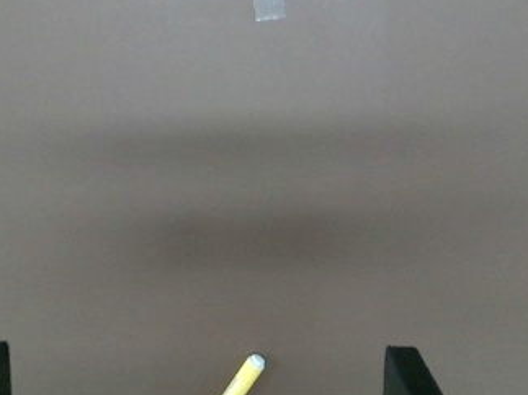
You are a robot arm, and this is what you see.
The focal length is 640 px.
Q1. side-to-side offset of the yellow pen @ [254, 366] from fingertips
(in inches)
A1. 0.9 inches to the right

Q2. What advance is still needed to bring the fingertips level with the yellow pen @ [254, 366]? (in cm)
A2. 34.9 centimetres

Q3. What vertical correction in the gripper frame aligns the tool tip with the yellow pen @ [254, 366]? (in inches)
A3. 6.9 inches down

